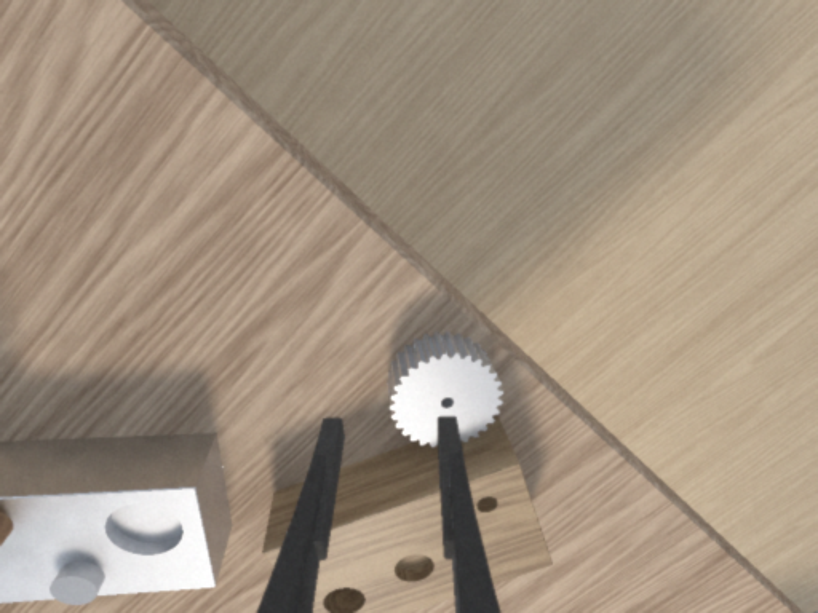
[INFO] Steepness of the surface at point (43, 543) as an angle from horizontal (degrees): 0°
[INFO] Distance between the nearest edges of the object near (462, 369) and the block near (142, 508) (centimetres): 8.8 centimetres
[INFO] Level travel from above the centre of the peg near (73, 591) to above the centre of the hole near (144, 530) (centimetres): 4.1 centimetres
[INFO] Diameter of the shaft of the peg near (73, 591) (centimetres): 1.9 centimetres
